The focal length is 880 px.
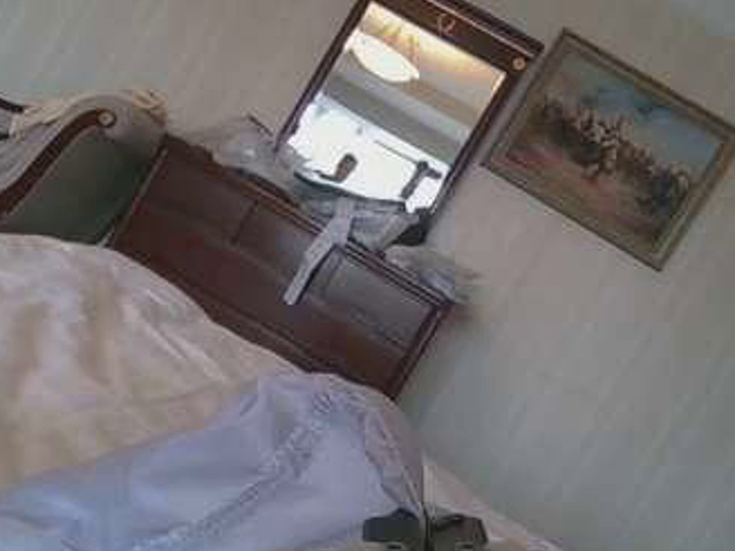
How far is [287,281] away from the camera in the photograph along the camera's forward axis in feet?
10.009

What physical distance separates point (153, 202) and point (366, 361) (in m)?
0.940

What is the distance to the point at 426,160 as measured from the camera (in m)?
3.472

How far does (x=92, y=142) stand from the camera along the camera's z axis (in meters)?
2.956

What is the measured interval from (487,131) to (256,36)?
101.6cm

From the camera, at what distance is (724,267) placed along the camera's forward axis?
3362 millimetres

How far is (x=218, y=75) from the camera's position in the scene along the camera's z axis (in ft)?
11.924

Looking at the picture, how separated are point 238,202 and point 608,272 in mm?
1444

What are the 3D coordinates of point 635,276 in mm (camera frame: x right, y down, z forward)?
(1040, 6, 3402)

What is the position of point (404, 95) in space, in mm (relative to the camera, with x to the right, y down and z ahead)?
(146, -705, 3492)

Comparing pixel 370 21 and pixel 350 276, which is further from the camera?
pixel 370 21

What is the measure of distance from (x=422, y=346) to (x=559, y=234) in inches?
32.55

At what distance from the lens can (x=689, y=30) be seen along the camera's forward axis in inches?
134.82

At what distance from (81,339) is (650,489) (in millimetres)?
2863

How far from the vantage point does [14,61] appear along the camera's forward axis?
3738mm

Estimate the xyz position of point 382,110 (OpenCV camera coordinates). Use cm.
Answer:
(5.8, -64.5, 349.9)

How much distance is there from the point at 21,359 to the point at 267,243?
2.282 metres

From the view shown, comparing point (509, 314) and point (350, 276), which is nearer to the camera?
point (350, 276)

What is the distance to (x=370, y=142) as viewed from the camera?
3.498 m

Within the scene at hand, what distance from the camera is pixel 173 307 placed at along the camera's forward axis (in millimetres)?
1494
